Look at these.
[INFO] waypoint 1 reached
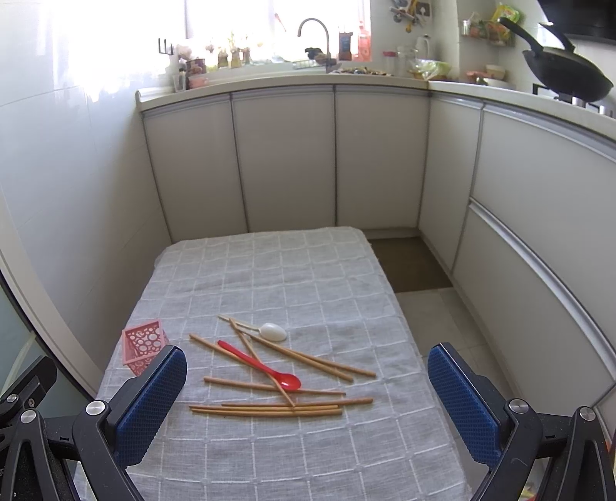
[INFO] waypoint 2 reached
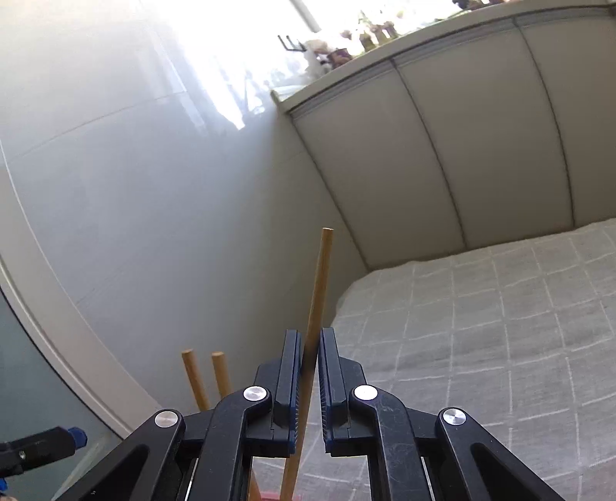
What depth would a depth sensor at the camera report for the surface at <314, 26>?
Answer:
Approximately 44.6 inches.
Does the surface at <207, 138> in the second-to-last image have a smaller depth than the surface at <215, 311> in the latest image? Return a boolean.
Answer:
False
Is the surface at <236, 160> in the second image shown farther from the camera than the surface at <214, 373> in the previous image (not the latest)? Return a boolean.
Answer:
True
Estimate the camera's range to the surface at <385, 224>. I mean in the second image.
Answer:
Approximately 36.7 inches.
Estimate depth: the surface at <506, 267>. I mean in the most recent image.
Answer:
Approximately 14.2 inches.
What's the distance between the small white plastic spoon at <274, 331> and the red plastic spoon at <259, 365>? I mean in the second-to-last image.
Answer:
Approximately 3.0 inches.
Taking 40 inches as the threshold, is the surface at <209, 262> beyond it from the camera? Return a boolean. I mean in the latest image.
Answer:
False
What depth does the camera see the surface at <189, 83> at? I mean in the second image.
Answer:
Approximately 23.1 inches.
